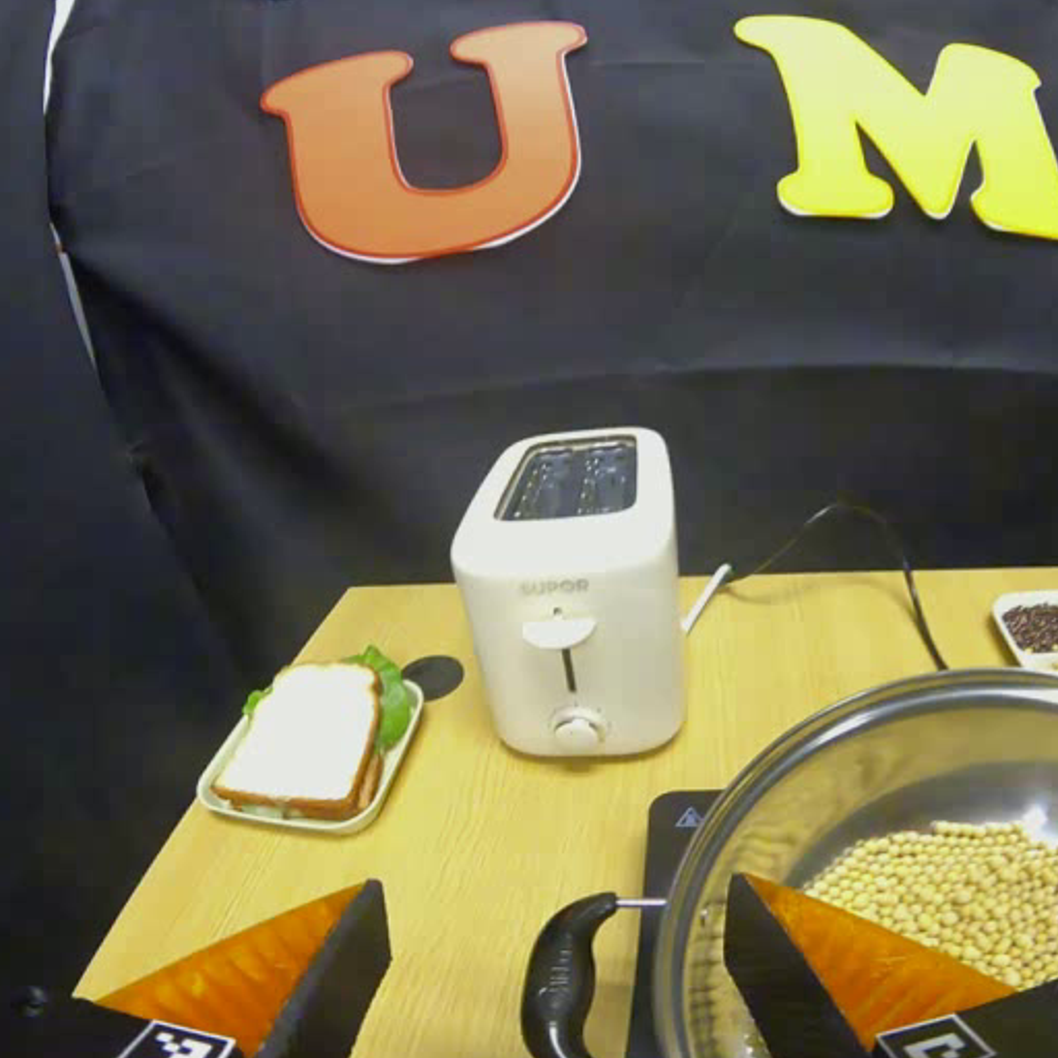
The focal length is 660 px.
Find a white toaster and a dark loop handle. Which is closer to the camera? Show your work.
White toaster: at (567, 577), depth ≈ 30.6 cm
Dark loop handle: at (558, 963), depth ≈ 16.4 cm
Comparison: 16.4 < 30.6
Closer: dark loop handle
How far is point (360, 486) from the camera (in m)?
0.589
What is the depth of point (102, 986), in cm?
24.0
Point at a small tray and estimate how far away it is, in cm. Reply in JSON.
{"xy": [255, 815], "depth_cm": 34.0}
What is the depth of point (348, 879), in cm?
31.8
